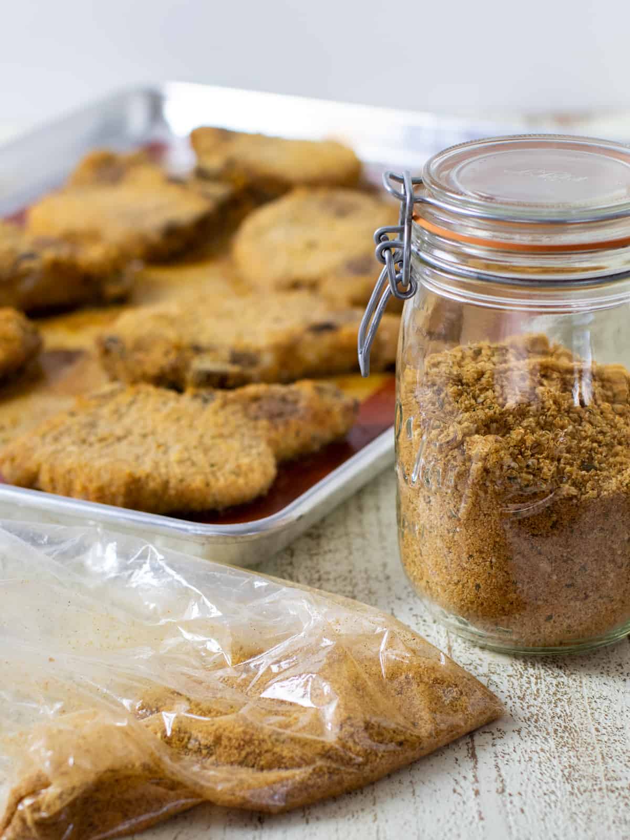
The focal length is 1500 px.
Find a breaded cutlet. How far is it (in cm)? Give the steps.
Pixel: (239, 339)
Opposite edges: (98, 347), (396, 334)
Span in the image = √((396 − 98)² + (347 − 334)²) = 298 px
True span ≈ 15.0 cm
Distance from the camera = focal length × true span / span in the image = 1500 × 15.0 / 298 = 75.5 cm
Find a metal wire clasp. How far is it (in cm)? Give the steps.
Pixel: (392, 264)
Opposite edges: (365, 375), (409, 173)
Span in the image = √((409 − 365)² + (375 − 173)²) = 207 px
True span ≈ 7.5 cm
Distance from the camera = focal length × true span / span in the image = 1500 × 7.5 / 207 = 54.3 cm
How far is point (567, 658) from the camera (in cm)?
57.1
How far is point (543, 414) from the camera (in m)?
0.529
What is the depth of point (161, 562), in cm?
59.4
